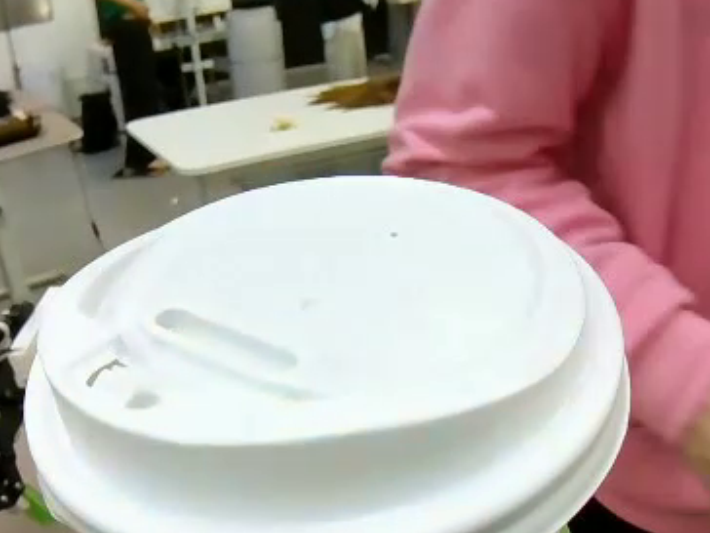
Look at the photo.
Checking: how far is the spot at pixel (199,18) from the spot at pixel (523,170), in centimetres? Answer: around 506.7 centimetres
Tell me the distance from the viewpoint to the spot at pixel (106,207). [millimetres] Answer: around 3750 millimetres
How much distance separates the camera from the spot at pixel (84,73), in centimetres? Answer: around 547.6 centimetres
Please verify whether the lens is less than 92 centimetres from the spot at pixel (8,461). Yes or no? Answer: yes
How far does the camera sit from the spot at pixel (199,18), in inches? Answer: around 196.5 inches
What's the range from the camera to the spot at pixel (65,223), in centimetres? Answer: around 359.3 centimetres
